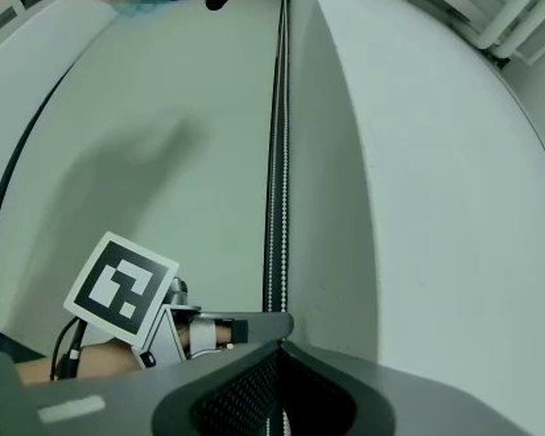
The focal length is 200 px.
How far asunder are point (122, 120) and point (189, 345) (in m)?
0.460

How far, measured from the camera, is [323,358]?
0.078m

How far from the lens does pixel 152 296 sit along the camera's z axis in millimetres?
122

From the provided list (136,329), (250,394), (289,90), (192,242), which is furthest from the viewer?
(289,90)

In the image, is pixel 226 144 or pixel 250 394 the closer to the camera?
pixel 250 394

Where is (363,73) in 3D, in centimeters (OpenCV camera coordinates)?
(7.3, -12.3, 14.3)

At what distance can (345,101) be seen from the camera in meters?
0.138

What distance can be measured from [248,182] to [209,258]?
14.3cm

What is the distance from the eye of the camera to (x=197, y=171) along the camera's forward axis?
0.340 metres

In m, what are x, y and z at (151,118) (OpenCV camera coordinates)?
(-0.248, -0.211, 0.369)

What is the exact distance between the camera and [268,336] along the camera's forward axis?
0.517 feet

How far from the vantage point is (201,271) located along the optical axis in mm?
282

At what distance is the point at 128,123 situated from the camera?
14.13 inches

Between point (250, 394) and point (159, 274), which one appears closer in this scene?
point (250, 394)

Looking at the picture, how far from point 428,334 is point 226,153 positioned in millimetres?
374

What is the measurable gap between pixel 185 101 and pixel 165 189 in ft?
0.716

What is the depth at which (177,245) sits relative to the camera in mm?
290

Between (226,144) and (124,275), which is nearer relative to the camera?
(124,275)

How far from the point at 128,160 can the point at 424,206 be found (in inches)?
17.04

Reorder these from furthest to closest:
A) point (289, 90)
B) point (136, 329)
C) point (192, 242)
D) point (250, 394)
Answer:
point (289, 90)
point (192, 242)
point (136, 329)
point (250, 394)

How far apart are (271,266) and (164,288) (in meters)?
0.192

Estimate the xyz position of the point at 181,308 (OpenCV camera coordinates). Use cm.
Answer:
(-6.7, 6.3, 12.8)

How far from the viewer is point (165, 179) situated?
0.326 metres
